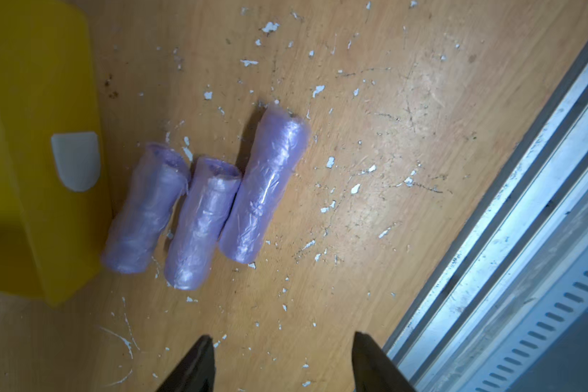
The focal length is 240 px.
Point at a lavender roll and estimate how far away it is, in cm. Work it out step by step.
Position in the image: (205, 211)
Opposite edges: (180, 288), (222, 161)
Span in pixels = sqrt((222 - 180)^2 + (288 - 161)^2) = 134 px
Physical span: about 10.2 cm
Depth = focal length * physical span / span in pixels = 240 * 10.2 / 134 = 18.3 cm
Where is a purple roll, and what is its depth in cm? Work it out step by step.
Position in the image: (282, 136)
Opposite edges: (227, 257), (291, 117)
Span in pixels = sqrt((291 - 227)^2 + (257 - 117)^2) = 154 px
Physical span: about 10.4 cm
Depth = focal length * physical span / span in pixels = 240 * 10.4 / 154 = 16.2 cm
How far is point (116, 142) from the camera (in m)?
0.19
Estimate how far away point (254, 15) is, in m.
0.16
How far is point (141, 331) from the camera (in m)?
0.26
